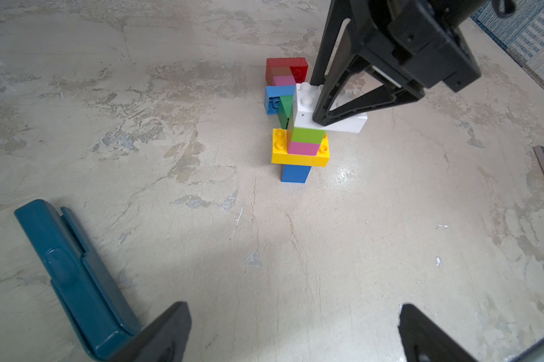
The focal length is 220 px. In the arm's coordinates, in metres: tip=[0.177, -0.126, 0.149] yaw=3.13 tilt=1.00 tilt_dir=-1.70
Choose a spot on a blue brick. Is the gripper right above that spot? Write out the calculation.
Blue brick: at (295, 173)
Spot straight below the gripper: (272, 318)
Error right in the image ≈ 0.017 m
Error up in the image ≈ 0.144 m
Image right, in the arm's axes = (cos(yaw), sin(yaw)) = (cos(3.13), sin(3.13)) = (-1.000, 0.012)
Image up, in the arm's axes = (-sin(yaw), cos(yaw)) = (-0.012, -1.000)
Move = error right × image right + error up × image up = 0.017 × (-1.000, 0.012) + 0.144 × (-0.012, -1.000) = (-0.019, -0.144) m
Goal = tip + move = (0.177, -0.126) + (-0.019, -0.144) = (0.158, -0.270) m
Length of the move = √((-0.019)² + (-0.144)²) = 0.145 m
Lined up (within 0.02 m)? 0.145 ≥ 0.02, so no
